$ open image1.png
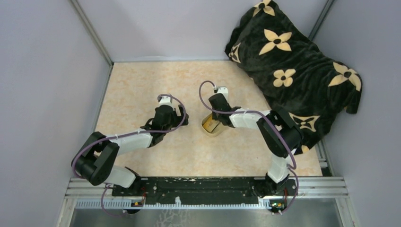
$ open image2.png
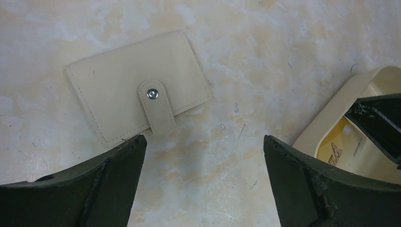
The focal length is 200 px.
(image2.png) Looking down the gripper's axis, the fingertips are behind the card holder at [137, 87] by 46 millimeters.
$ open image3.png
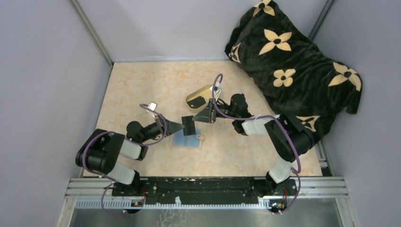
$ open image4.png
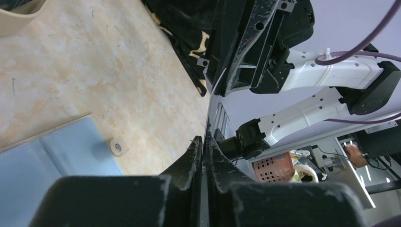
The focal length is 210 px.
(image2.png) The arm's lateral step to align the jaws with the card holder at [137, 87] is 56 millimeters left.
